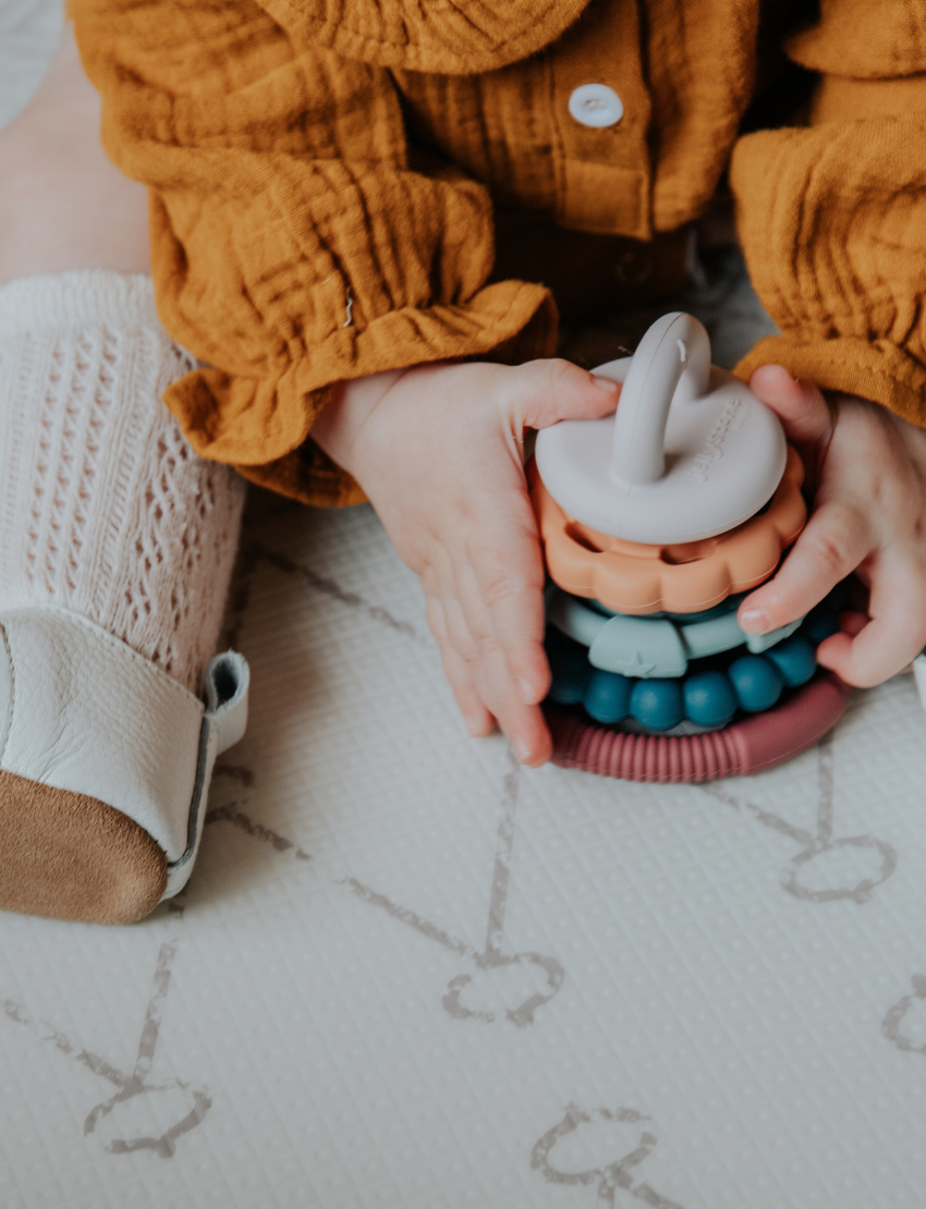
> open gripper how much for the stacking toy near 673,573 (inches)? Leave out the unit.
3.0
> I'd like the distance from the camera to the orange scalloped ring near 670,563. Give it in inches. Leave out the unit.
16.9
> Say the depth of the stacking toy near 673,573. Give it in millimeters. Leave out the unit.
422
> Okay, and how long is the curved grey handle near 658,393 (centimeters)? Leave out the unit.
4.5
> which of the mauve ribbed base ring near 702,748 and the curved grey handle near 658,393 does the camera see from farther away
mauve ribbed base ring
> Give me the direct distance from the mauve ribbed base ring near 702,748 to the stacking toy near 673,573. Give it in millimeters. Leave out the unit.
68
